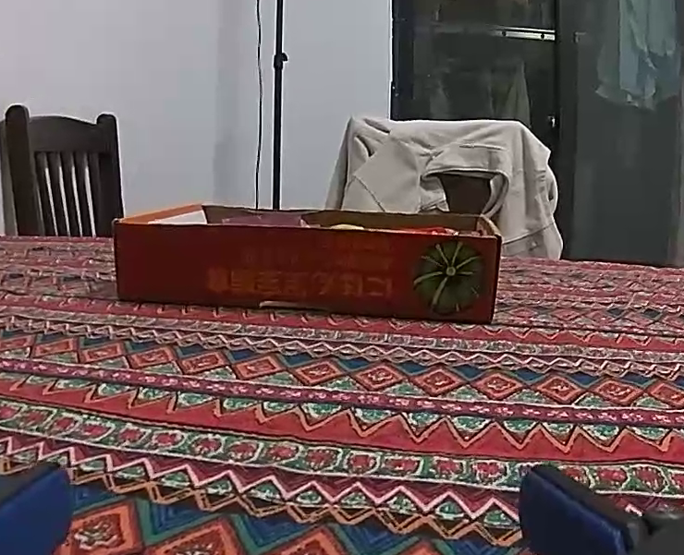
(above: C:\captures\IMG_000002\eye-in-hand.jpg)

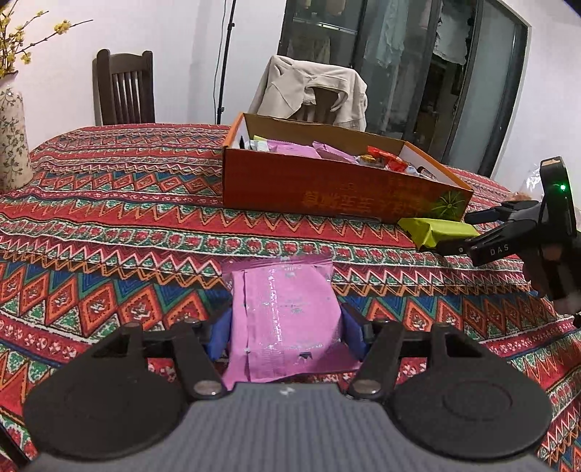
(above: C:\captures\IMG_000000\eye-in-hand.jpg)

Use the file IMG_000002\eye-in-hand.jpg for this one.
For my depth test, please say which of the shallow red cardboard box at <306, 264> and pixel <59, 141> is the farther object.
It would be pixel <59, 141>.
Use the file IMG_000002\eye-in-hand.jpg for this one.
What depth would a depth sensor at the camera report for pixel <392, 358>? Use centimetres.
The camera is 42.9 centimeters from pixel <392, 358>.
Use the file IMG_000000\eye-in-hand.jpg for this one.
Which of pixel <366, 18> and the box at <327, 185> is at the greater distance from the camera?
Pixel <366, 18>, it's more distant.
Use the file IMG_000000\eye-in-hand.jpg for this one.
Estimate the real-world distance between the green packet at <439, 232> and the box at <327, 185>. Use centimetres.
Approximately 14.3 centimeters.
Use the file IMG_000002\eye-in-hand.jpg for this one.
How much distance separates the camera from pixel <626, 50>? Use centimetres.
Around 243.9 centimeters.
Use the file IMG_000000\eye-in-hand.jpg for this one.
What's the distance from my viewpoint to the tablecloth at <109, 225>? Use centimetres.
About 23.2 centimeters.
